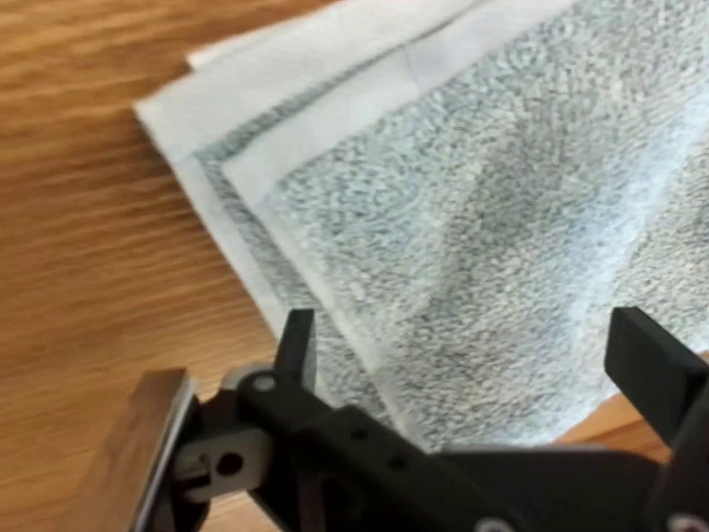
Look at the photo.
Q: How far off is the spot at (x=182, y=354) from whoever took this picture? Tell me briefly.
A: Looks like 177 mm.
Q: Which has the lower depth value, the spot at (x=5, y=137) or the spot at (x=148, y=403)? Answer in a sentence.
A: It looks like the spot at (x=148, y=403) is nearer.
Q: Which is nearer to the camera, would you say: the spot at (x=394, y=313) or the spot at (x=569, y=477)? Tell me briefly.
A: Looks like the spot at (x=569, y=477).
Q: Tell me the distance from the viewpoint to the spot at (x=319, y=73). Answer in a sentence.
A: I'd say 148 mm.
